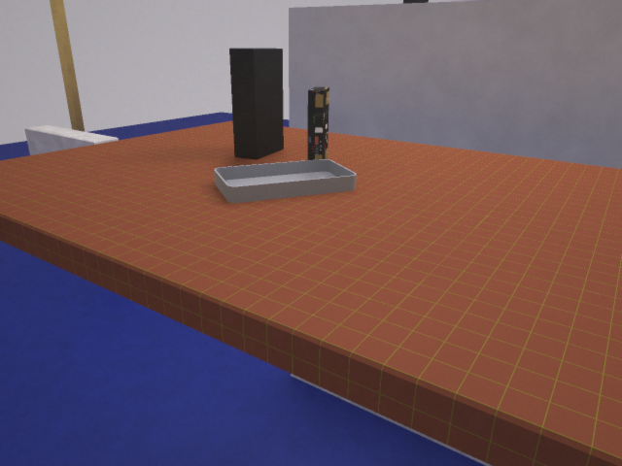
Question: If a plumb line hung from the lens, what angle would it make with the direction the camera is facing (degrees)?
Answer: 68°

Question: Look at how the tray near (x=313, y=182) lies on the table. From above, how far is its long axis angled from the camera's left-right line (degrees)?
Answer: 22°

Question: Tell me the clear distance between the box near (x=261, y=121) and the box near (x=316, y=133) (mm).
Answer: 71 mm

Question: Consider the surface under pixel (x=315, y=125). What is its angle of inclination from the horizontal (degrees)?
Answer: 90°

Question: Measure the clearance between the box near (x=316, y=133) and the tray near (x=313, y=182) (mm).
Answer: 5 mm

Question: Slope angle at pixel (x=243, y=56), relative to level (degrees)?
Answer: 90°

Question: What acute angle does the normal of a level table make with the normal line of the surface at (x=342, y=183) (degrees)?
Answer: 90°

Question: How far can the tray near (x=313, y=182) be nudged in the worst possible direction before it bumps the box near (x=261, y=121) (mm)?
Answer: 87 mm

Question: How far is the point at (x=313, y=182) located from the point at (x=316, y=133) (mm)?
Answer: 101 mm

